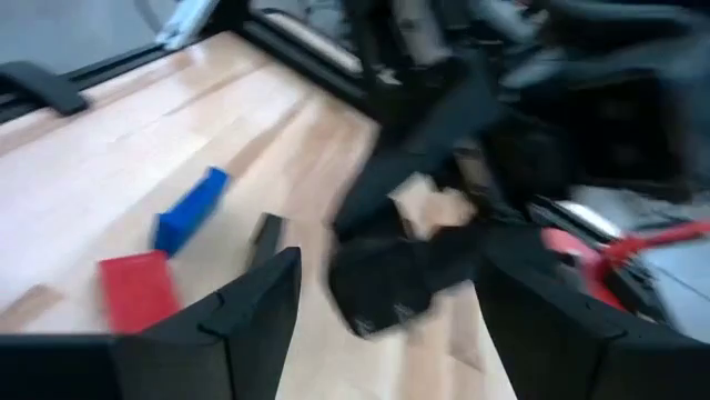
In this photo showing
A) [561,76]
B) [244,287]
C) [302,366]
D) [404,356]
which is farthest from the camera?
[404,356]

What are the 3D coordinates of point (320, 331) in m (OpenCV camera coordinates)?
(-0.025, 0.091, 0.255)

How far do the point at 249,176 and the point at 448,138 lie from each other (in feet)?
0.748

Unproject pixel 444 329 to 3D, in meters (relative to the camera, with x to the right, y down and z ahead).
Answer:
(0.077, 0.110, 0.313)

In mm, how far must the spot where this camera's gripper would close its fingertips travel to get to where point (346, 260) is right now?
25

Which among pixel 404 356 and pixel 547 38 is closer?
pixel 547 38

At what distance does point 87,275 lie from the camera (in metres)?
0.206

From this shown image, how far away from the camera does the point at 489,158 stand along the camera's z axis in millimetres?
165

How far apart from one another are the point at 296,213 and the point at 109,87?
19.6cm

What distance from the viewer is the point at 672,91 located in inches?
4.67

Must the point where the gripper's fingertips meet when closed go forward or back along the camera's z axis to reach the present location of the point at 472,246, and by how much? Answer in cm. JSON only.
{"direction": "forward", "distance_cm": 4.1}

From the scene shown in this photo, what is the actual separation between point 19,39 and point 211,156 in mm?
175

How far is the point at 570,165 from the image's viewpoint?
6.08 inches

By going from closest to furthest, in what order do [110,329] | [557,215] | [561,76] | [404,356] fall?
[561,76] → [110,329] → [404,356] → [557,215]

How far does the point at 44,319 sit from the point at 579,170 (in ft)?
0.879

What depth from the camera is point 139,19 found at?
0.397 metres

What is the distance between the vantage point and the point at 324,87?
496 mm

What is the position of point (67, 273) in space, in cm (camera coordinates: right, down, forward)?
(-16.2, 4.0, 20.2)

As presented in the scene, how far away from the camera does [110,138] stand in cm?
27.6

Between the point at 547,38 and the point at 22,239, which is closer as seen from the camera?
the point at 547,38

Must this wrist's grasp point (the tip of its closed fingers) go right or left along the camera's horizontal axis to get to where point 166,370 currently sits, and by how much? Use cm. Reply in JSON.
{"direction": "left", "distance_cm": 3.4}

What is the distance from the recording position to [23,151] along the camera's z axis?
0.236 m

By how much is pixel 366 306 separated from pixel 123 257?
159mm

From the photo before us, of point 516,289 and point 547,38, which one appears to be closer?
point 516,289

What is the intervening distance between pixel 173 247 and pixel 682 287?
2.600 feet

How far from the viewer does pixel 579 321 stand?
0.064 meters

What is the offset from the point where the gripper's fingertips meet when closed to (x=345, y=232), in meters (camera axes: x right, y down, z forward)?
(-0.014, -0.007, 0.026)
